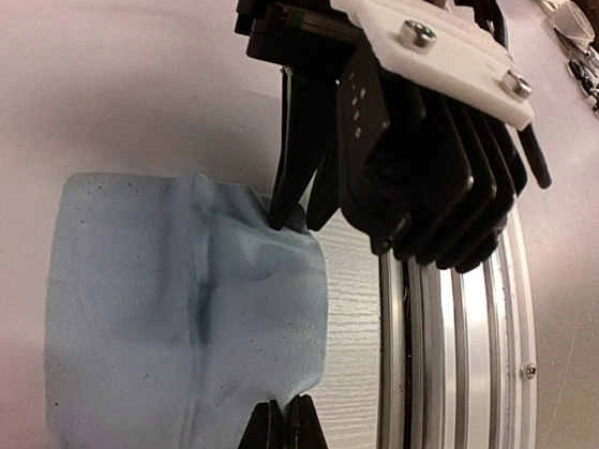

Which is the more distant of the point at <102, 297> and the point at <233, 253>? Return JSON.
{"value": "point at <233, 253>"}

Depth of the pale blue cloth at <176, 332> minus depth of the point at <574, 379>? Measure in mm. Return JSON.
{"value_mm": -66}

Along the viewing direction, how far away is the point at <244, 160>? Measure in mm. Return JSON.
{"value_mm": 188}

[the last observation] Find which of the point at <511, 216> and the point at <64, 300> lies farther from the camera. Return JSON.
{"value": "point at <511, 216>"}

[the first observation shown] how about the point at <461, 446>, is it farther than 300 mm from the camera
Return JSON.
{"value": false}

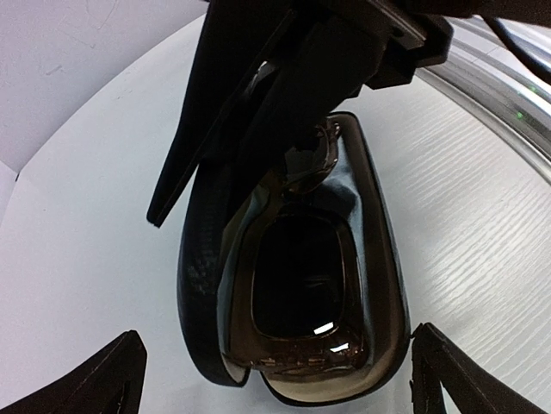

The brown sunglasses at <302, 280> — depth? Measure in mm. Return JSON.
{"value_mm": 100}

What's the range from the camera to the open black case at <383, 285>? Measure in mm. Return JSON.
{"value_mm": 94}

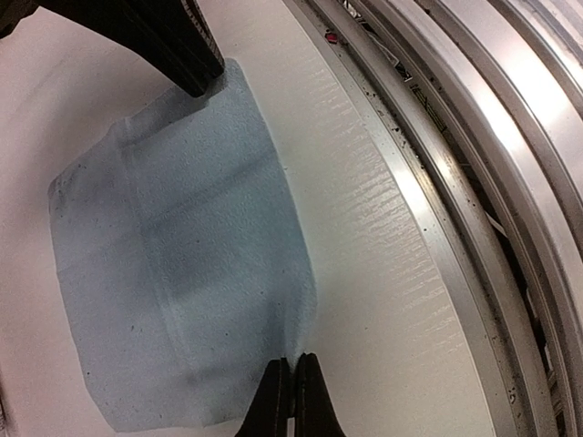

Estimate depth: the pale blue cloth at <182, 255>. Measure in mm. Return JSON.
{"value_mm": 115}

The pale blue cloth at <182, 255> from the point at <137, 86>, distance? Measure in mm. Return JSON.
{"value_mm": 91}

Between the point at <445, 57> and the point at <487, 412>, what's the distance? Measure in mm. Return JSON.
{"value_mm": 125}

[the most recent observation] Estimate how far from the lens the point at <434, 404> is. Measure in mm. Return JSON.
{"value_mm": 83}

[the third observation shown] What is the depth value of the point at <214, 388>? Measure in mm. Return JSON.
{"value_mm": 104}

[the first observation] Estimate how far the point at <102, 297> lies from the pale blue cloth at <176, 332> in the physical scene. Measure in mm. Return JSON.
{"value_mm": 37}

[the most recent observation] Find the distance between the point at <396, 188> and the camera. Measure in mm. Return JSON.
{"value_mm": 98}

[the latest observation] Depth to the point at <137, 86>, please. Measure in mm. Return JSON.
{"value_mm": 138}

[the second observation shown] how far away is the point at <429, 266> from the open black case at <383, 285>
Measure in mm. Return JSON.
{"value_mm": 46}

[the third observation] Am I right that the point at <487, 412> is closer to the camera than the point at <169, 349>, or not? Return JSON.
{"value": true}

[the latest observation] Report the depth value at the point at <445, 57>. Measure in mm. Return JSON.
{"value_mm": 88}

